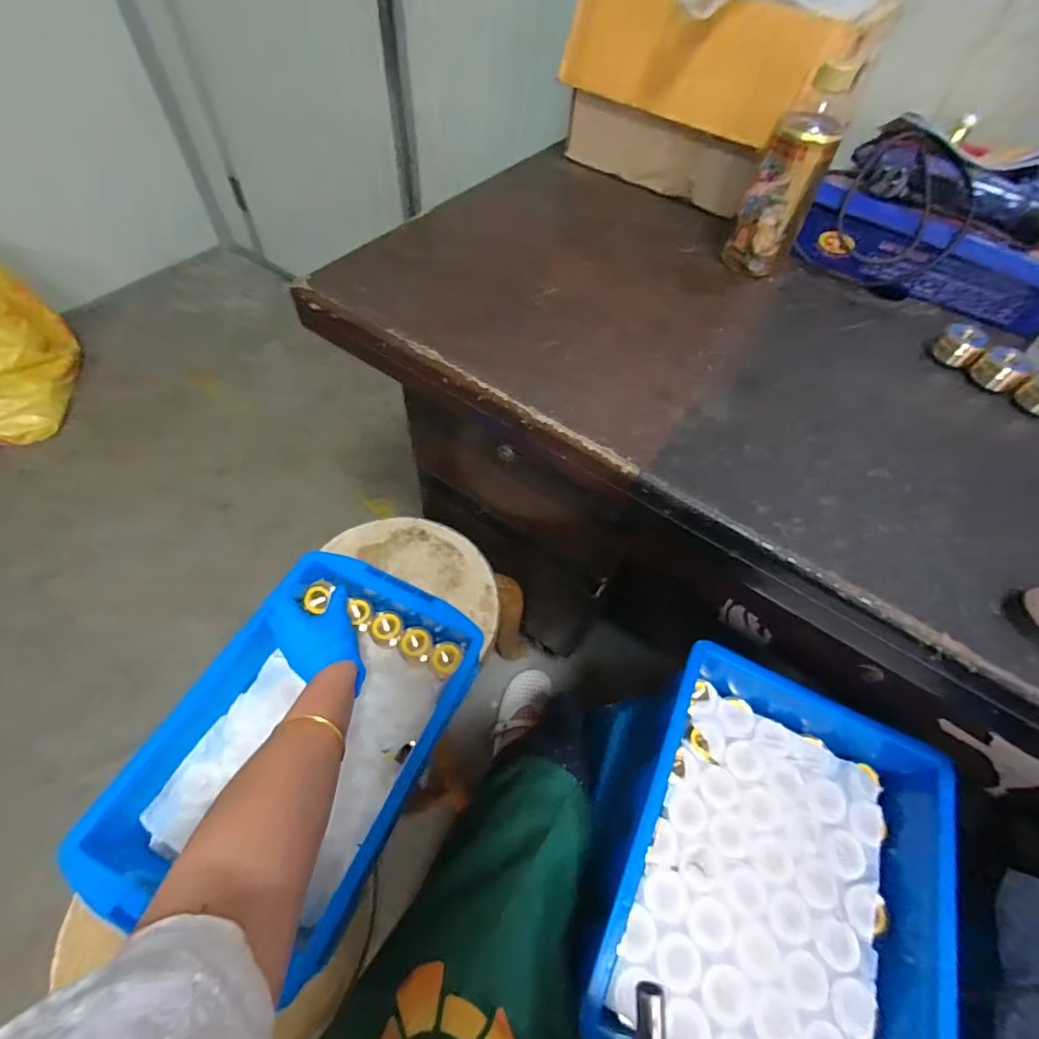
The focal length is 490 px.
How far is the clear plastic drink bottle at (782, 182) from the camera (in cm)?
51.9
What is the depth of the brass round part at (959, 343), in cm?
50.6
